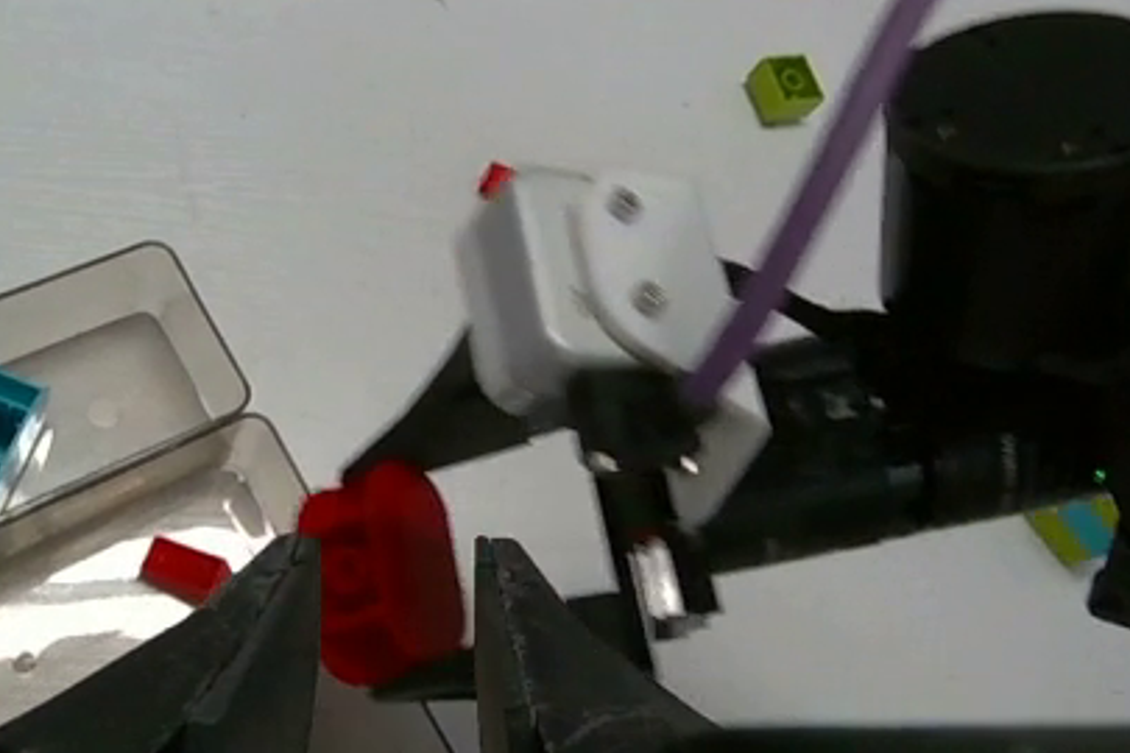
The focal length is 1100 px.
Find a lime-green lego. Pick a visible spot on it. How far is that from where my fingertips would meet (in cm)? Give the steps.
Where the fingertips would meet: at (394, 560), depth ≈ 14.9 cm
Lime-green lego: at (785, 93), depth ≈ 62.9 cm
Forward = object depth - fingertip depth = 62.9 - 14.9 = 48.0 cm
Right of the fingertips ≈ 20.8 cm
Down from the fingertips ≈ -21.5 cm
Total distance = √(forward² + right² + down²) = √(48.0² + 20.8² + (-21.5)²) = 56.6 cm
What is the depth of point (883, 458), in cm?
25.9
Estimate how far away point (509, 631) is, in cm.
10.6
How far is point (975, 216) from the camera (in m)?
0.212
